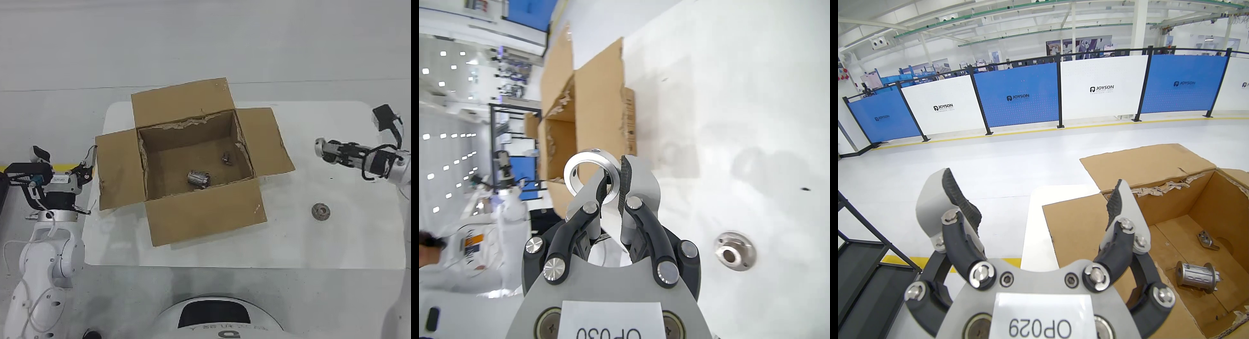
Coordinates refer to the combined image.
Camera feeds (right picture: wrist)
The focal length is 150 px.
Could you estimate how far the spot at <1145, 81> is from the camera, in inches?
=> 96.3
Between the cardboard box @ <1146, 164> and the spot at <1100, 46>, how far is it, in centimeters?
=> 1092.7
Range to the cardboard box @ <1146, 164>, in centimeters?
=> 35.4
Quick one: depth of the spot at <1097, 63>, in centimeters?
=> 233.3
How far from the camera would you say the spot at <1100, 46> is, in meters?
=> 8.106
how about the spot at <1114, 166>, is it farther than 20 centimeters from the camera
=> Yes.
